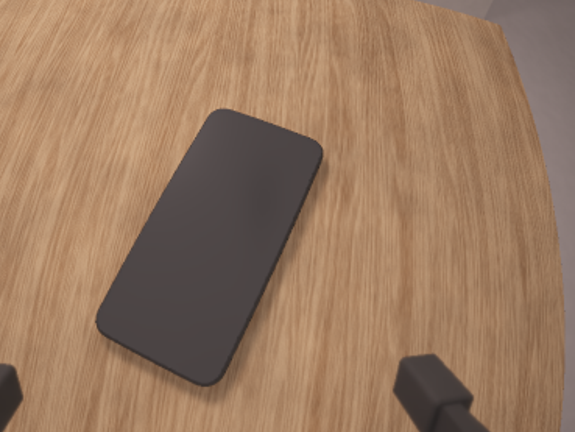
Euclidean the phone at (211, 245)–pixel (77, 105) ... 5.9 in.
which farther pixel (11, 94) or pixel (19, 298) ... Pixel (11, 94).
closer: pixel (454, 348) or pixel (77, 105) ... Pixel (454, 348).
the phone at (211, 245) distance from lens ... 8.3 in.
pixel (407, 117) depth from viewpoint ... 10.6 in.
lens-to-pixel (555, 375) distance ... 8.3 in.
